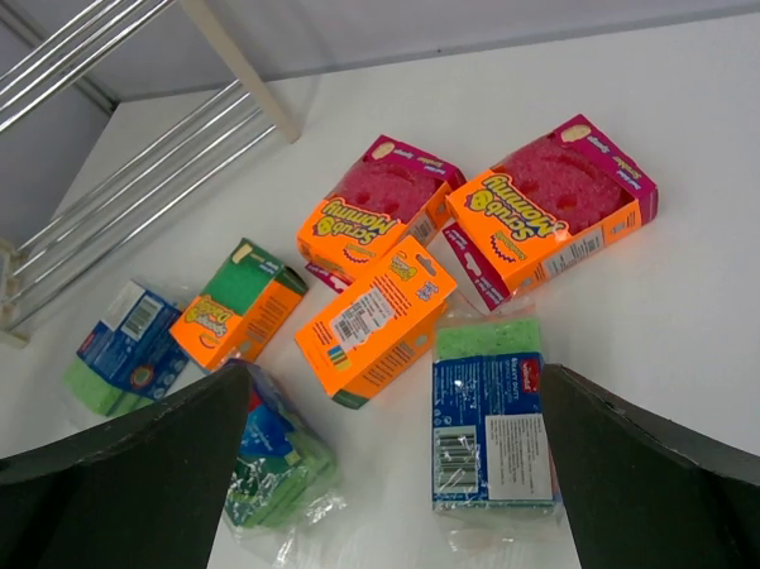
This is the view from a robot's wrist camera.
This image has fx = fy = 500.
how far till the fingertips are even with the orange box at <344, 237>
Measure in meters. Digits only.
0.259
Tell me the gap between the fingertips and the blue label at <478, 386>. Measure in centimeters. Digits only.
18.0
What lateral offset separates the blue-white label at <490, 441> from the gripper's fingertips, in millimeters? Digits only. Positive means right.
56
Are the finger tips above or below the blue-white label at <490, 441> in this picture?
above
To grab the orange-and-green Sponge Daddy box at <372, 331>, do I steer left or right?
left
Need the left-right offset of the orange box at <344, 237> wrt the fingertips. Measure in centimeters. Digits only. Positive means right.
-5.0
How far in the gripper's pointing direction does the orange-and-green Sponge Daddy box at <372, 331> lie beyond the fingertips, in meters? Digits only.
0.155
